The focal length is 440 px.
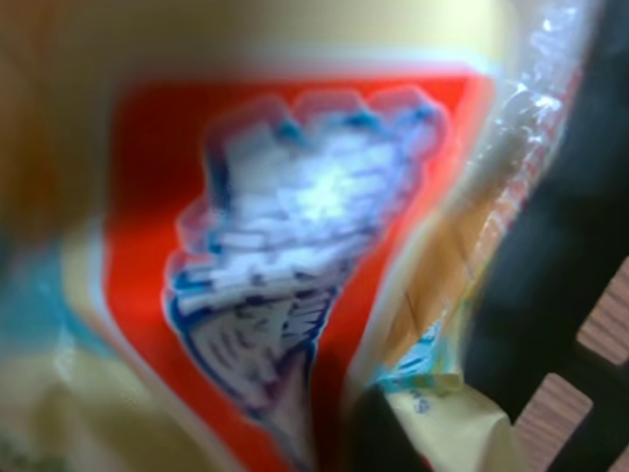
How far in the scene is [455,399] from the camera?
128 millimetres

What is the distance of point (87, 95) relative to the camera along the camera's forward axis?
9.8cm

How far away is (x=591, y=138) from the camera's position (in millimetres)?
123

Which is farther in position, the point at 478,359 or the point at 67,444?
the point at 478,359

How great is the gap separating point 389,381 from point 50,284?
91 millimetres

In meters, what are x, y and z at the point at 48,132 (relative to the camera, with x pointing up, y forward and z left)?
(0.024, 0.098, 0.061)

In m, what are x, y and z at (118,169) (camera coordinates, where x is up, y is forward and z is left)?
(0.016, 0.103, 0.047)

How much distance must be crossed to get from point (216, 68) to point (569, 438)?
0.124 metres

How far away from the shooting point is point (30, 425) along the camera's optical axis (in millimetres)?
103

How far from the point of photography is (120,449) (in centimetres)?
10.9

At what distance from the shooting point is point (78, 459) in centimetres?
10.7

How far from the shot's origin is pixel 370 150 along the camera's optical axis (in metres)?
0.115

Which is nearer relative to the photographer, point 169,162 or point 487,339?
point 169,162

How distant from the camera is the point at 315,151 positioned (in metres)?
0.111

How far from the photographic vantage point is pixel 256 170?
0.109 m

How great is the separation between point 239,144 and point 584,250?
95mm

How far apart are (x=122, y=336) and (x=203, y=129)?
5.4 cm

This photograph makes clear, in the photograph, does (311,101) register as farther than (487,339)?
No

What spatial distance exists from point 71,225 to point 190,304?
34 mm

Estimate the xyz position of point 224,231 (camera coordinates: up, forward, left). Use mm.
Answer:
(1, 109, 22)

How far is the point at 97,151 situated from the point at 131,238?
0.022 metres
